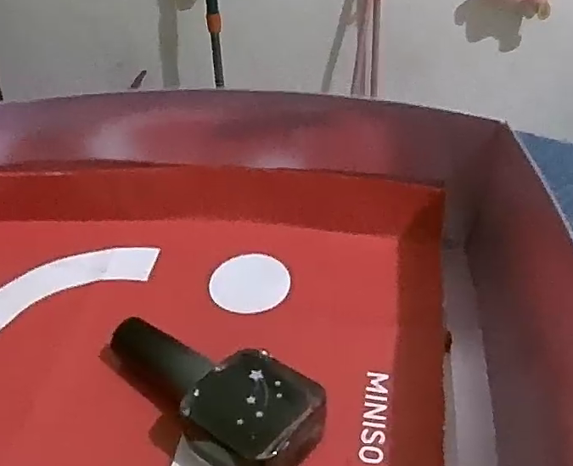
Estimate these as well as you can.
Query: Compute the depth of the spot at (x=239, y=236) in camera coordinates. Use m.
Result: The z-distance from the camera to the spot at (x=239, y=236) is 0.228 metres.
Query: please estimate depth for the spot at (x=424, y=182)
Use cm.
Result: The z-distance from the camera to the spot at (x=424, y=182) is 21.4 centimetres.
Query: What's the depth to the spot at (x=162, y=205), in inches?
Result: Looking through the camera, the spot at (x=162, y=205) is about 9.1 inches away.
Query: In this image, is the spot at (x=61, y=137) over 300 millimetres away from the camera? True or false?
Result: False.
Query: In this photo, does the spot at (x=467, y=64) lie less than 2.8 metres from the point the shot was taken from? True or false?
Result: True.
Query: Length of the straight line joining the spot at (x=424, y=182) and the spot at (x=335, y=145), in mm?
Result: Straight-line distance, the spot at (x=424, y=182) to the spot at (x=335, y=145): 40 millimetres.
